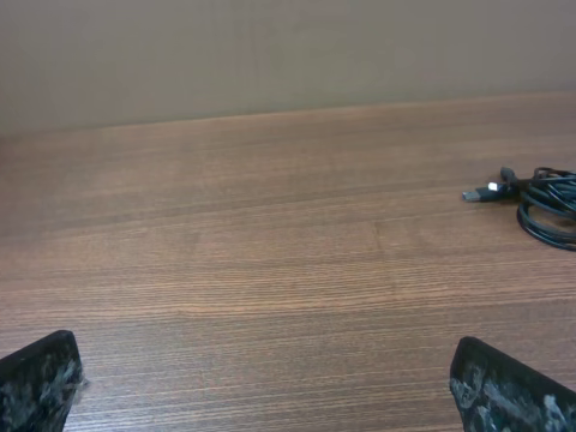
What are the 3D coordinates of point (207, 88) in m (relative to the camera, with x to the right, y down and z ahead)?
(-0.121, -0.190, 0.572)

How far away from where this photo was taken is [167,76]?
1.836 feet

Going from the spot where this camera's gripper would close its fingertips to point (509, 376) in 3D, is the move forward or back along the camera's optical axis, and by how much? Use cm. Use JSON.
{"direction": "back", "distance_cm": 1.9}

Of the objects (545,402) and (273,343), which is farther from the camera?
(273,343)

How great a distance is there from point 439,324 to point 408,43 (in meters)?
0.428

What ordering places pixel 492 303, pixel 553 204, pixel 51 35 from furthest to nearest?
1. pixel 51 35
2. pixel 553 204
3. pixel 492 303

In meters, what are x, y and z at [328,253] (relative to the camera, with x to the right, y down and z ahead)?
(0.034, 0.032, 0.334)

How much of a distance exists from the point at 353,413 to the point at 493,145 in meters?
0.372

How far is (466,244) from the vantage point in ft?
1.097

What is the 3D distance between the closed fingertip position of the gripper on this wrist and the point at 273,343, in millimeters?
178

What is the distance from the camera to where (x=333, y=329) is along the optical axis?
0.895ft

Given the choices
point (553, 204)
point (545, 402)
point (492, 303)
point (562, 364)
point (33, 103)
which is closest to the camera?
point (545, 402)

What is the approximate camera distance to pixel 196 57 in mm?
546

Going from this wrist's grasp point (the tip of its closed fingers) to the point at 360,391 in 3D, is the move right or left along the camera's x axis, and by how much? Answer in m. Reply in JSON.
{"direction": "right", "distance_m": 0.049}

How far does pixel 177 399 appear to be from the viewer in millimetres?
236

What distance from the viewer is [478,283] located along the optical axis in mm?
298

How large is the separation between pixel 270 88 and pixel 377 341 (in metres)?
0.427

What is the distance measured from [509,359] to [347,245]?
260 mm

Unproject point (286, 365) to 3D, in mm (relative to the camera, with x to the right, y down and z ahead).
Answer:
(-1, 97, 252)

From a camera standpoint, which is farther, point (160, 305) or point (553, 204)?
point (553, 204)

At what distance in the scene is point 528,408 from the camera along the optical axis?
0.071 metres

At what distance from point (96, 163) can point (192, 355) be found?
13.41 inches

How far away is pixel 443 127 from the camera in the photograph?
513 millimetres

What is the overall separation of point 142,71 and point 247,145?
7.97 inches

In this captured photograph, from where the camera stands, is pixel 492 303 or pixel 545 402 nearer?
pixel 545 402

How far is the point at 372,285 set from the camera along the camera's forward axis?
0.996 feet

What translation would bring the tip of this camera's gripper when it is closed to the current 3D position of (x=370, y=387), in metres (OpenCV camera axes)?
(0.055, 0.070, 0.143)
